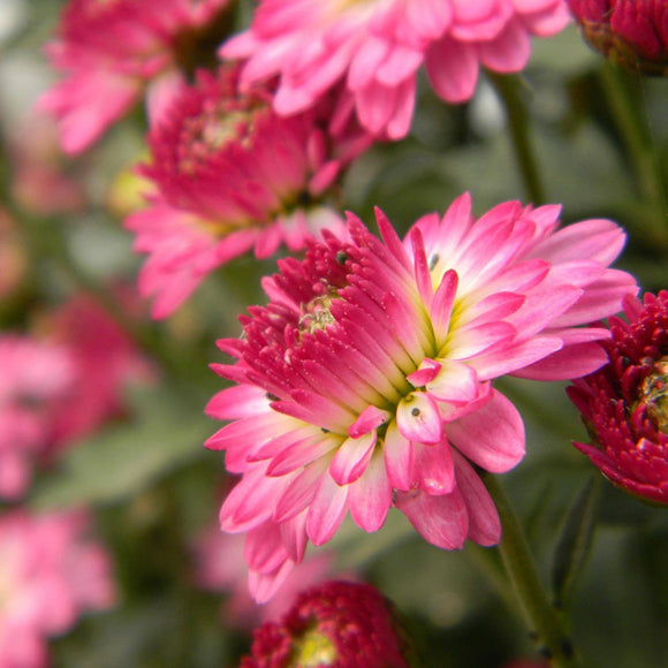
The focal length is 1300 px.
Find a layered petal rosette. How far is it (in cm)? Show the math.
Location: (403, 374)
Opposite edges: (220, 516), (610, 222)
Span in pixels = √((610 − 220)² + (516 − 222)²) = 488 px
Physical span ≈ 5.0 cm
Distance from the camera = focal length × physical span / span in pixels = 1300 × 5.0 / 488 = 13.3 cm
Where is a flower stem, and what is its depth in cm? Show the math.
Location: (529, 582)
Opposite edges: (485, 473), (563, 667)
Span in pixels = √((563 − 485)² + (667 − 473)²) = 209 px
Physical span ≈ 2.2 cm
Distance from the camera = focal length × physical span / span in pixels = 1300 × 2.2 / 209 = 13.7 cm
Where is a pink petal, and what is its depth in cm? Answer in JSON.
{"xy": [491, 434], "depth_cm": 12.6}
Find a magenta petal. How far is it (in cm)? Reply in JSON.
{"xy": [477, 505], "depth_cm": 12.7}
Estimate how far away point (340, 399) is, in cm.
13.3
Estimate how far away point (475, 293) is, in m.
0.135
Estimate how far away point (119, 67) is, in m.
0.200
